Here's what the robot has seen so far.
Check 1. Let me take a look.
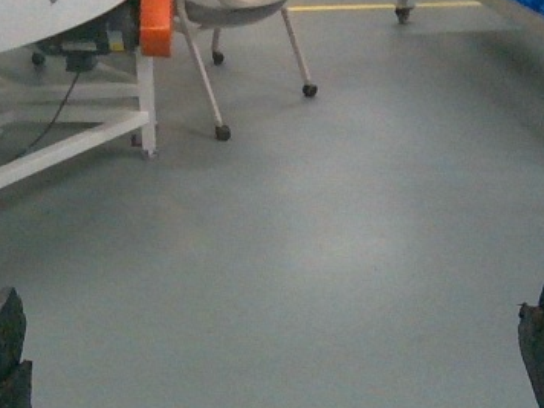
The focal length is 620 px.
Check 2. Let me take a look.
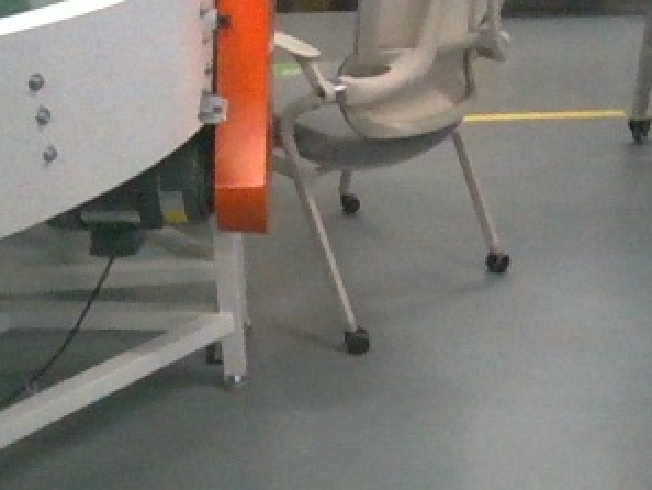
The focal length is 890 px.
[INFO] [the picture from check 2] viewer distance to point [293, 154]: 185 cm
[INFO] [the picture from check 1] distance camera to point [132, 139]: 213 cm
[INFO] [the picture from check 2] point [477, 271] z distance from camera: 223 cm
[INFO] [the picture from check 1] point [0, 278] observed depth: 155 cm
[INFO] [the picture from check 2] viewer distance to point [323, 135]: 182 cm
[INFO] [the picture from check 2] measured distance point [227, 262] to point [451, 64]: 64 cm
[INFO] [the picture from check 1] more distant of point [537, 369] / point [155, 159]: point [155, 159]
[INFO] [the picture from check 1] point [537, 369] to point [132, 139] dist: 210 cm
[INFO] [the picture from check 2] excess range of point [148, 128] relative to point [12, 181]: 19 cm
